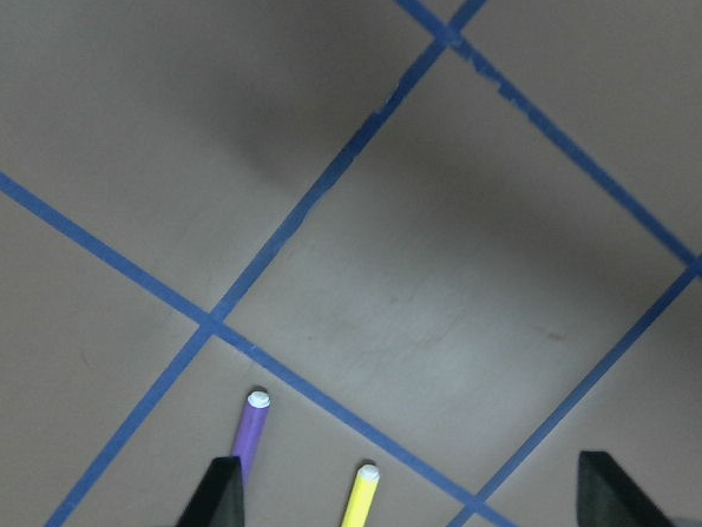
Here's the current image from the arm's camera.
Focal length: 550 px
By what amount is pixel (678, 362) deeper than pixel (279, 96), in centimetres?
Around 7.0 cm.

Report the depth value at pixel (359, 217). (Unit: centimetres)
Around 32.2 cm.

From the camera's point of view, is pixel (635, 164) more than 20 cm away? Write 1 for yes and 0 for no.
1

